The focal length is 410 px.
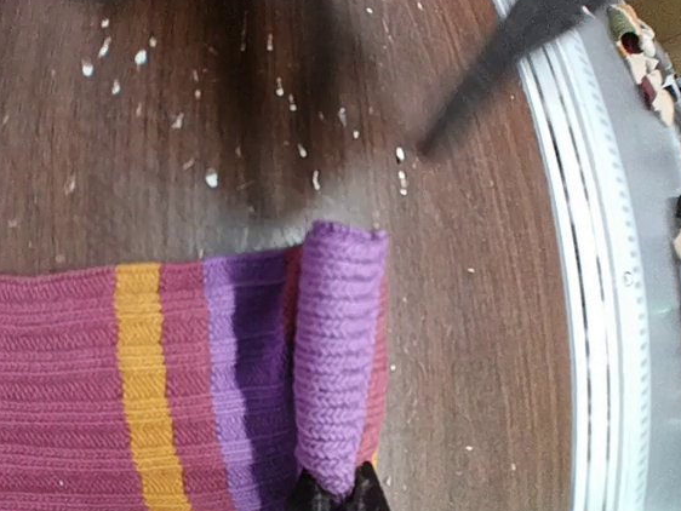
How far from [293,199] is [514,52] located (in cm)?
6.8

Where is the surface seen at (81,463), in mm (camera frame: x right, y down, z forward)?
(-56, 45, 68)

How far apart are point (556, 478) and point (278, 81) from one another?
210mm

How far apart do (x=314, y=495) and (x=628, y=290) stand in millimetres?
254

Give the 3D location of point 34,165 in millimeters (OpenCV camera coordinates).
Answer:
(-71, -22, 75)

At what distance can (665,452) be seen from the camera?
0.265 metres

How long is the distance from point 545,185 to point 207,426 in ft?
0.612

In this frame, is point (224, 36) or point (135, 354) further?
point (224, 36)

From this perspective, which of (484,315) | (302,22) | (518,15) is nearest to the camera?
(518,15)

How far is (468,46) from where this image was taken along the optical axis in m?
0.175

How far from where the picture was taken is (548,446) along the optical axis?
15.9 centimetres

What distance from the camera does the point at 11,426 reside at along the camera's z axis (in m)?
0.061

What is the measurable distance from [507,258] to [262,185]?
4.13 inches

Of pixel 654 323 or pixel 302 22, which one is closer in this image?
pixel 302 22

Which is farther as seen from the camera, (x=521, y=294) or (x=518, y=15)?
(x=521, y=294)

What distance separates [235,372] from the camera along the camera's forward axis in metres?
0.090

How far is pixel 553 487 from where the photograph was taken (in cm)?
15.9

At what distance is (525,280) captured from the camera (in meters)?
0.163

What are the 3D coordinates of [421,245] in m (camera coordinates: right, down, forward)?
(0.027, -0.003, 0.133)

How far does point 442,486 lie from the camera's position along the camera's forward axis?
0.401 ft

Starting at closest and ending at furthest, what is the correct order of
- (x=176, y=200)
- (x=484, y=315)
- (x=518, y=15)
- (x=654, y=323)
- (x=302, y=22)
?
(x=518, y=15) < (x=176, y=200) < (x=302, y=22) < (x=484, y=315) < (x=654, y=323)

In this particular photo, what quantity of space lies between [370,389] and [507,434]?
0.259 ft

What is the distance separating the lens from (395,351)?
4.72 inches
